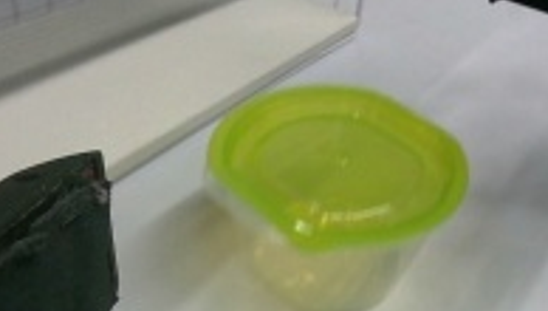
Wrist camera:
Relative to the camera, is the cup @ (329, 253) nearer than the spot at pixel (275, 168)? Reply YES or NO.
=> YES
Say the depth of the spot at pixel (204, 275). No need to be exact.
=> 278 millimetres
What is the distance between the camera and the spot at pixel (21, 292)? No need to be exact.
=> 72 millimetres
